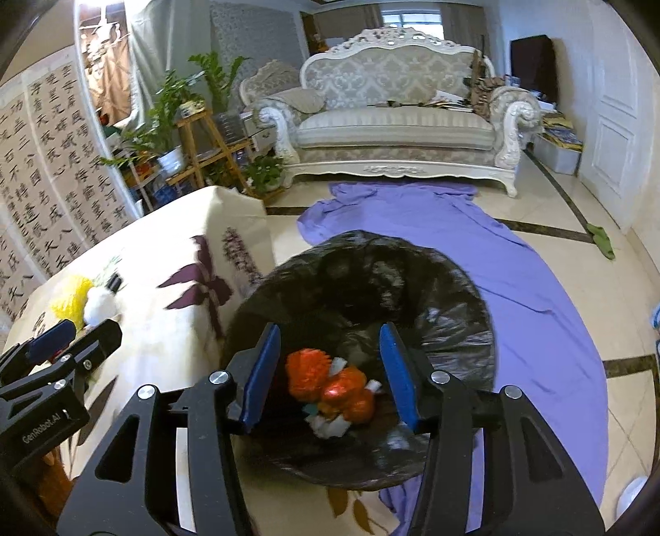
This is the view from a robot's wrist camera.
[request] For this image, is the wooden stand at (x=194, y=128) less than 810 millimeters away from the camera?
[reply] no
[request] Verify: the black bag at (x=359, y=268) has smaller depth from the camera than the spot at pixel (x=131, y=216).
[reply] yes
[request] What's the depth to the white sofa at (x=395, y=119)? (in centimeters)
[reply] about 126.9 centimeters
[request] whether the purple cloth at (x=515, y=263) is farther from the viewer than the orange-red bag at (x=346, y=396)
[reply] yes
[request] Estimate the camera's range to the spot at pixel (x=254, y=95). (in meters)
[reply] about 2.493 meters
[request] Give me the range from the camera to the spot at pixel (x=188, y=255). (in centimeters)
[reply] about 24.7 centimeters
